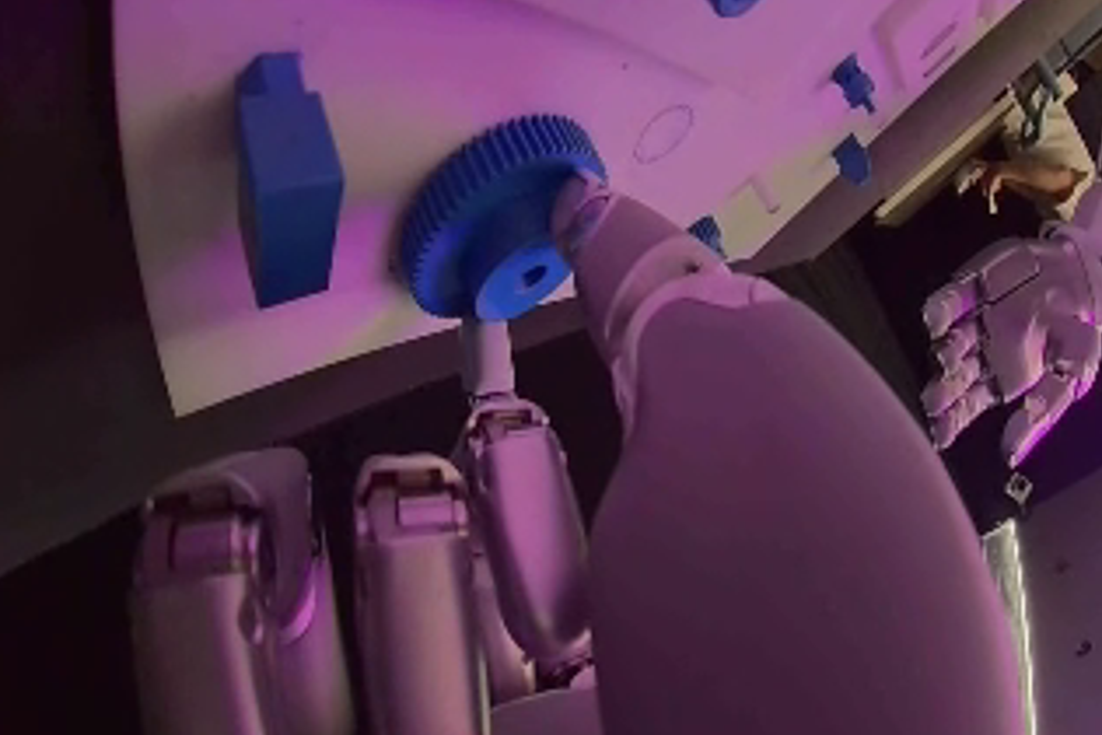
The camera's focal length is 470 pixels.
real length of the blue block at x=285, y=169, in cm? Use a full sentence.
In the real world, the longest dimension of the blue block at x=285, y=169 is about 3.2cm.
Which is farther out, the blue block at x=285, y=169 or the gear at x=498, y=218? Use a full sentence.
Between the blue block at x=285, y=169 and the gear at x=498, y=218, the greater distance from the camera belongs to the gear.
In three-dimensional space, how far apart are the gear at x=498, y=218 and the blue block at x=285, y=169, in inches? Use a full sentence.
A straight line from the gear at x=498, y=218 to the blue block at x=285, y=169 would be 2.6in long.
